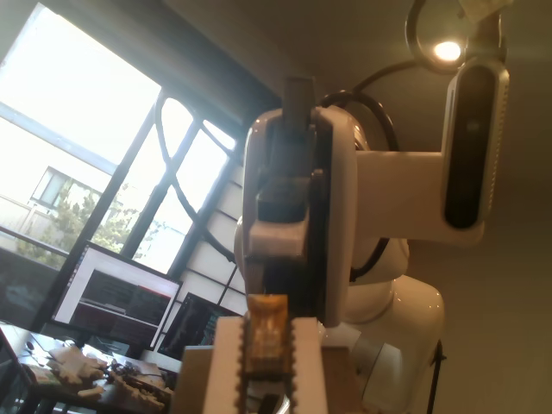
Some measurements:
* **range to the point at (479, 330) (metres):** 3.2
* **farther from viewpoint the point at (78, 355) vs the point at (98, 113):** point at (98, 113)
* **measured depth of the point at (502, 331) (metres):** 3.1
